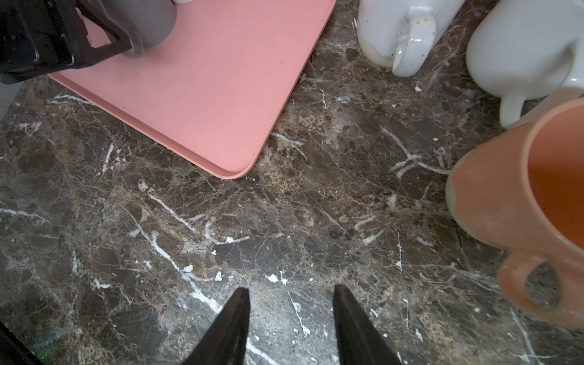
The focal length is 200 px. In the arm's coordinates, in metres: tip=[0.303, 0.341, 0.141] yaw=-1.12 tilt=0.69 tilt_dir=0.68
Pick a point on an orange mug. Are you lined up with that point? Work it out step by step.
Orange mug: at (516, 183)
Where the gripper would land if lowered vertically: (311, 256)
Gap right in the image ≈ 0.129 m
Gap up in the image ≈ 0.053 m
Image right, in the arm's axes = (cos(yaw), sin(yaw)) = (cos(-1.12), sin(-1.12)) = (0.436, -0.900)
Image up, in the arm's axes = (-sin(yaw), cos(yaw)) = (0.900, 0.436)
Move = gap right × image right + gap up × image up = 0.129 × (0.436, -0.900) + 0.053 × (0.900, 0.436) = (0.104, -0.093) m
Goal = tip + move = (0.303, 0.341) + (0.104, -0.093) = (0.407, 0.248) m
Distance to move = √(0.104² + (-0.093)²) = 0.140 m
Lined up (within 0.02 m)? 0.140 ≥ 0.02, so no
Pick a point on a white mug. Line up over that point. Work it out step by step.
White mug: at (526, 44)
Where the gripper would land if lowered vertically: (311, 256)
Gap right in the image ≈ 0.181 m
Gap up in the image ≈ 0.162 m
Image right, in the arm's axes = (cos(yaw), sin(yaw)) = (cos(-1.12), sin(-1.12)) = (0.436, -0.900)
Image up, in the arm's axes = (-sin(yaw), cos(yaw)) = (0.900, 0.436)
Move = gap right × image right + gap up × image up = 0.181 × (0.436, -0.900) + 0.162 × (0.900, 0.436) = (0.225, -0.092) m
Goal = tip + move = (0.303, 0.341) + (0.225, -0.092) = (0.528, 0.249) m
Distance to move = √(0.225² + (-0.092)²) = 0.243 m
Lined up already (within 0.02 m)? 0.243 ≥ 0.02, so no
